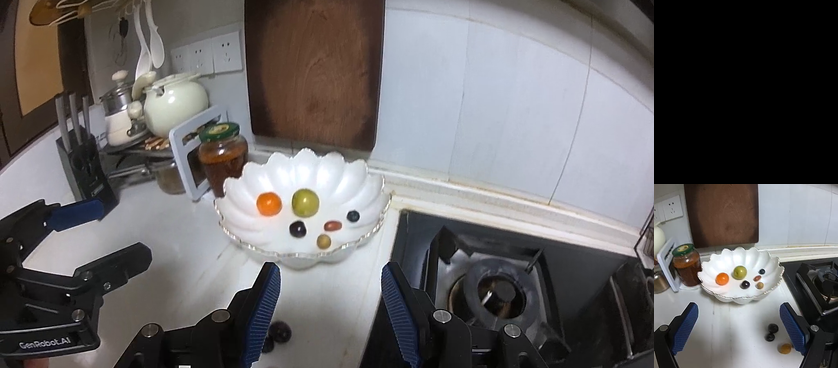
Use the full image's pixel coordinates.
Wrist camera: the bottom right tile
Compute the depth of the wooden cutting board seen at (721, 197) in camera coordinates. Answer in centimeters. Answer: 35.2 cm
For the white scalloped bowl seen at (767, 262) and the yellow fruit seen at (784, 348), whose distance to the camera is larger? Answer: the white scalloped bowl
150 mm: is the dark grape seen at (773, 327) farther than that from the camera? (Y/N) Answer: Y
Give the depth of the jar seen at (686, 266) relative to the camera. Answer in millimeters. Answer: 358 mm
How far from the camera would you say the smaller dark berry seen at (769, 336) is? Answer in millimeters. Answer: 261 mm
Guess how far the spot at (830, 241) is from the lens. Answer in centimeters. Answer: 55.3 cm
